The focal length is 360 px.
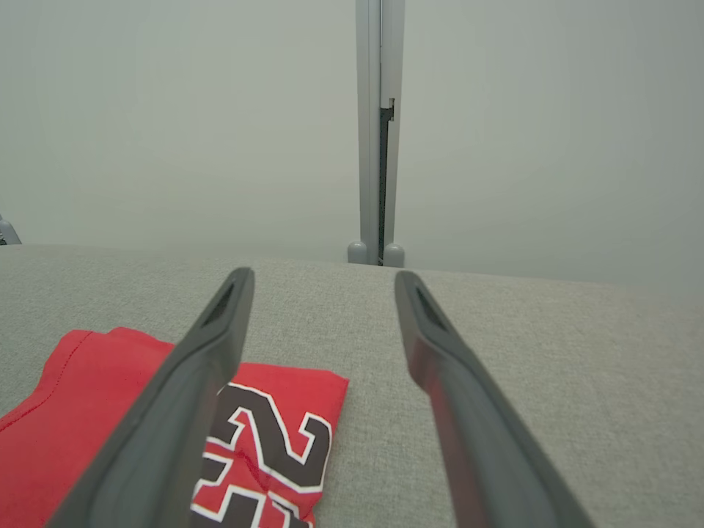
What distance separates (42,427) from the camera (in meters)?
0.19

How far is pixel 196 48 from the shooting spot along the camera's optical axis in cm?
56.8

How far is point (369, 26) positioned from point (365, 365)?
1.599 feet

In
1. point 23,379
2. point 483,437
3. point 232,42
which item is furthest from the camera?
point 232,42

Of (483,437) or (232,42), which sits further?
(232,42)

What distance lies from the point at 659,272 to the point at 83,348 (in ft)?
2.62

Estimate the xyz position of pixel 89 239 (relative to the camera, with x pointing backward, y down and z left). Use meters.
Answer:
(-0.849, -0.062, 0.658)

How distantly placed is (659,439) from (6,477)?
365mm

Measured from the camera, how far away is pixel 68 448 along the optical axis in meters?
0.18

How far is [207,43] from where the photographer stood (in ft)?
1.84

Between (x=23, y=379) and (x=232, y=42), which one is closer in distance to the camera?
(x=23, y=379)

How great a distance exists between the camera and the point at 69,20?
0.58 m

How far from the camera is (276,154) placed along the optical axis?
2.097ft

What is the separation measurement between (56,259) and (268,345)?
38.1 cm

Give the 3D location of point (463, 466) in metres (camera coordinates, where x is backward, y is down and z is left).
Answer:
(-0.065, 0.036, -0.020)

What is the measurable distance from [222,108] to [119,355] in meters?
0.51

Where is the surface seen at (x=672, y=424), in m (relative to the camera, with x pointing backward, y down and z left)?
(-0.228, 0.101, -0.200)

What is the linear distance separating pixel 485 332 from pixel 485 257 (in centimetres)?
39.3

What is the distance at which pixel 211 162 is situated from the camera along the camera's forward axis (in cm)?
67.3

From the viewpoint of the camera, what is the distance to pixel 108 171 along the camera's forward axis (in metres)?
0.73

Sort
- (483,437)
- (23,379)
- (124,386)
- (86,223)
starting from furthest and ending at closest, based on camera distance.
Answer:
1. (86,223)
2. (23,379)
3. (124,386)
4. (483,437)

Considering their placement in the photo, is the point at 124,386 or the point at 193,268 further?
the point at 193,268

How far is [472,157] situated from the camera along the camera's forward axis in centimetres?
58.2
